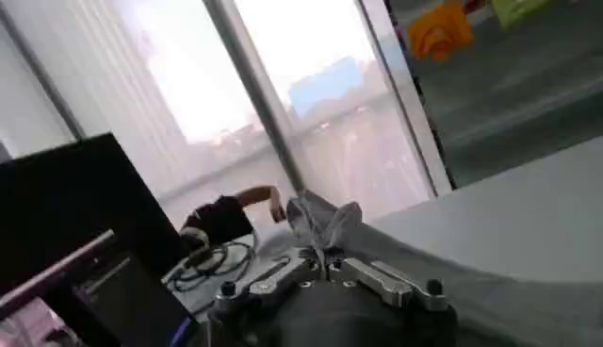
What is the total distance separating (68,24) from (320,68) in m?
1.554

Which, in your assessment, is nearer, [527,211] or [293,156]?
[527,211]

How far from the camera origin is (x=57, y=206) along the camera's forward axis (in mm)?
514

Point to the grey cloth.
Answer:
(322, 217)

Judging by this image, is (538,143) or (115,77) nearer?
(538,143)

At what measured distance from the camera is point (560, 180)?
0.492 metres

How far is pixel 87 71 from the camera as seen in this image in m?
1.925

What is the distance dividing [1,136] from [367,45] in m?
2.563

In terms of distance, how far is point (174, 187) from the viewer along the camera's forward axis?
207.0cm

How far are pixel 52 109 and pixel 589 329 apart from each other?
2.676 m

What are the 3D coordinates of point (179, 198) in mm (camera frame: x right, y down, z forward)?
(-827, 142, 2087)

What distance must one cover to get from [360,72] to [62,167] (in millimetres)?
1411

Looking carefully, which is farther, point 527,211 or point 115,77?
point 115,77

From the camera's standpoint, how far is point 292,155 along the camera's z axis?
6.080ft

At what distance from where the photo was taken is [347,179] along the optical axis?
72.16 inches

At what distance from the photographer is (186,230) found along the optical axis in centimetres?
160.9

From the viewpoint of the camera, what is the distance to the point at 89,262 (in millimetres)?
446

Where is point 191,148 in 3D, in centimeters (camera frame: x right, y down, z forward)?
(-70.0, -18.3, 196.3)
